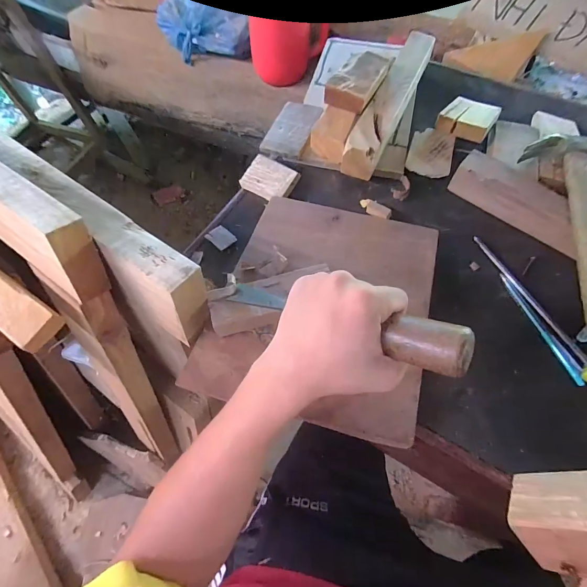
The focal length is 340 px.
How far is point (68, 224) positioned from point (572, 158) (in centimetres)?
56.1

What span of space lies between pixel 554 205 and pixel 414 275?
197 mm

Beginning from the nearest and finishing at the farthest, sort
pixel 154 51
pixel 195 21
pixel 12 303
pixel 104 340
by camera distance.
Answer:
pixel 12 303, pixel 104 340, pixel 195 21, pixel 154 51

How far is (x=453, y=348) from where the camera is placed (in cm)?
20.0

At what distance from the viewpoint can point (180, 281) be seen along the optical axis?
0.966 ft

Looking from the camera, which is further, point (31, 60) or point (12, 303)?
point (31, 60)

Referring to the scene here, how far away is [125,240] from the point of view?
312 millimetres

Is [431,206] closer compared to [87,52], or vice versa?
[431,206]

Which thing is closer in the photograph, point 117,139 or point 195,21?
point 195,21

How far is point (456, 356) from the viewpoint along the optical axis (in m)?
0.199

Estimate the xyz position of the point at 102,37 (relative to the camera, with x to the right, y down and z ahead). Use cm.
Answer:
(-57.3, -76.6, 101.2)

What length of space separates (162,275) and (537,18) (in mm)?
806

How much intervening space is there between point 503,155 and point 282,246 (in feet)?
1.074

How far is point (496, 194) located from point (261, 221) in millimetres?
296

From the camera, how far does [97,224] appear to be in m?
0.318

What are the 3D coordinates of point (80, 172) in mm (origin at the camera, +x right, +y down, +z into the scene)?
(-921, -526, 1464)

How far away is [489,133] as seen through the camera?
1.638ft

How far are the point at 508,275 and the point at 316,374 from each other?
1.004 ft

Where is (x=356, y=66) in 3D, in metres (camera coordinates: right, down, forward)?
(0.089, -0.320, 0.478)

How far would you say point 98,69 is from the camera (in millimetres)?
1062

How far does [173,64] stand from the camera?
3.416 ft

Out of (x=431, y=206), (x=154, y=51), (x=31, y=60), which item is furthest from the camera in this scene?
(x=31, y=60)

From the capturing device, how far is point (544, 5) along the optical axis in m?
0.615
